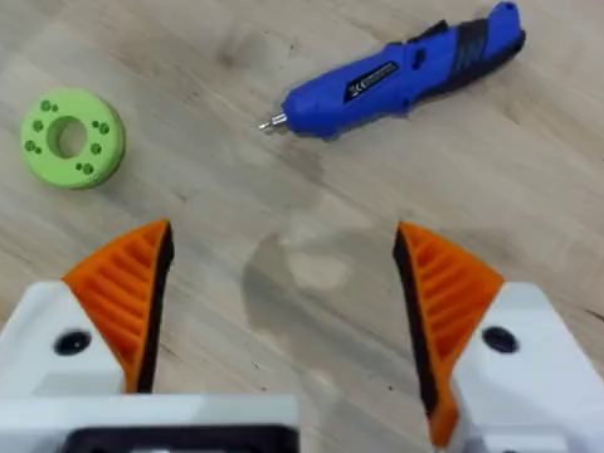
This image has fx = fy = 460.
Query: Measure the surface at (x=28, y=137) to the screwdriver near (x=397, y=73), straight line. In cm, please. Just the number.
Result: 32.6
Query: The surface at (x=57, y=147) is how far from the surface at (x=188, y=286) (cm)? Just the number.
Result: 17.6
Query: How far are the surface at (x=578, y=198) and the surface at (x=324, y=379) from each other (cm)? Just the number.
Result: 27.2
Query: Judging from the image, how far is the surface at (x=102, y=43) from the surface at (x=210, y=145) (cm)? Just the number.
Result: 14.1
